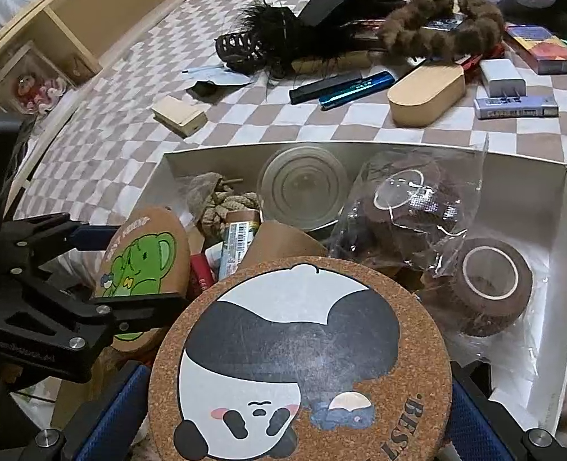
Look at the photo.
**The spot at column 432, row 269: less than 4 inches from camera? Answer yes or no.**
No.

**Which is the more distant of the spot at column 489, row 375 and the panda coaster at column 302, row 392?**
spot at column 489, row 375

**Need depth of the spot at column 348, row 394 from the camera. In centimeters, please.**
8.8

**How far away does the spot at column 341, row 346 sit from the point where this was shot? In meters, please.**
0.099

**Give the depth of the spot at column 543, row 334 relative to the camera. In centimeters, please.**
14.0

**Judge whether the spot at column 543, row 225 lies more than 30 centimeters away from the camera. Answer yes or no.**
No.

